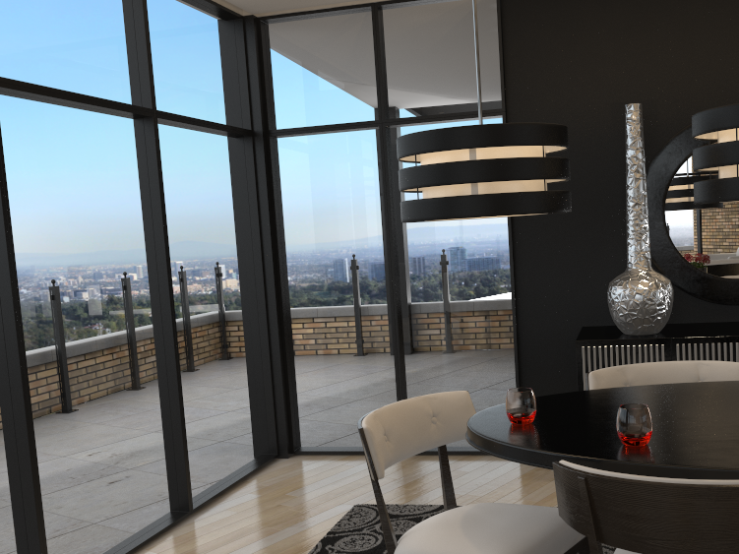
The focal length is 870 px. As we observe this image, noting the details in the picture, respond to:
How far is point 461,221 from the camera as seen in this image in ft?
17.1

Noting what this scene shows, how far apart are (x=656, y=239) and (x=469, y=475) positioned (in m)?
1.70

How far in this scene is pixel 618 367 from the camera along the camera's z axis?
3.38 m

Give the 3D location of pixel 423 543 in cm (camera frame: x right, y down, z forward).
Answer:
(17, 83, 265)

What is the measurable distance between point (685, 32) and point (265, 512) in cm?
343

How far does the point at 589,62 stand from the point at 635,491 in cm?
352

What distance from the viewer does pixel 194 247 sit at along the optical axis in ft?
15.6

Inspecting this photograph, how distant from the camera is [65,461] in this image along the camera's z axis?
3652mm

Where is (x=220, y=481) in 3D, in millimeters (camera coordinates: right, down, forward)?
(-834, 1152, 4891)

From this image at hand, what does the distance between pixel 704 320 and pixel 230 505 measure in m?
2.82

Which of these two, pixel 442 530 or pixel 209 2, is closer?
pixel 442 530

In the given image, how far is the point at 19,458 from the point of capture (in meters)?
3.39

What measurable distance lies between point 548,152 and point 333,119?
2.71m

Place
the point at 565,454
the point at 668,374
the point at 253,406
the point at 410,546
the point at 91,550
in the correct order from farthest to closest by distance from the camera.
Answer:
the point at 253,406
the point at 91,550
the point at 668,374
the point at 410,546
the point at 565,454

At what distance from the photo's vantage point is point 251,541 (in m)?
4.02

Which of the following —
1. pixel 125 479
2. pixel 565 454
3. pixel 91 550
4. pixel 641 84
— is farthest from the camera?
pixel 641 84

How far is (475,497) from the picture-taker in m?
4.41

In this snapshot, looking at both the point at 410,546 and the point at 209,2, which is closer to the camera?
the point at 410,546

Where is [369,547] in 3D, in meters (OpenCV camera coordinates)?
(0.00, 1.19, 3.77)

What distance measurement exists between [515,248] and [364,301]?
0.99 m

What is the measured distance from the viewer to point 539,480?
4.61 meters

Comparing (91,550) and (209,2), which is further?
(209,2)

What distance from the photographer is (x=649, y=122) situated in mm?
4852
